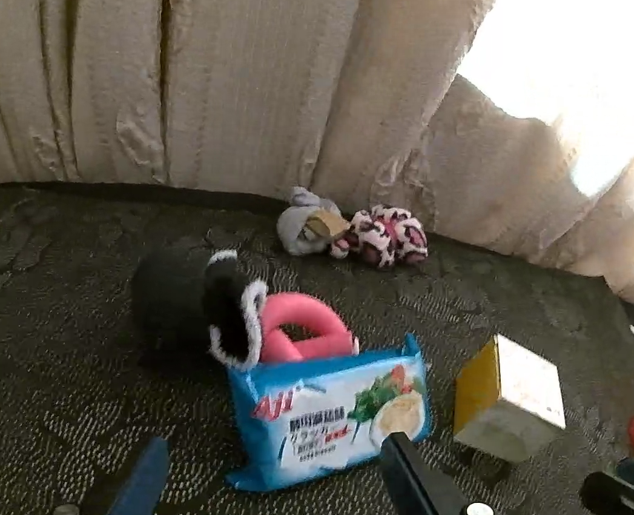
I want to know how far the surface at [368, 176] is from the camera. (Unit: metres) 0.315
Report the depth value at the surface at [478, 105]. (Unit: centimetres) 28.5
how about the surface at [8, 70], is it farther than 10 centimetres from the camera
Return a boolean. True
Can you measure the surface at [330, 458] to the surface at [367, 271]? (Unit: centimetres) 15.7
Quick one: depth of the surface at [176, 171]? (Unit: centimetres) 29.7
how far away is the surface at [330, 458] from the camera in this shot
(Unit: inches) 5.3
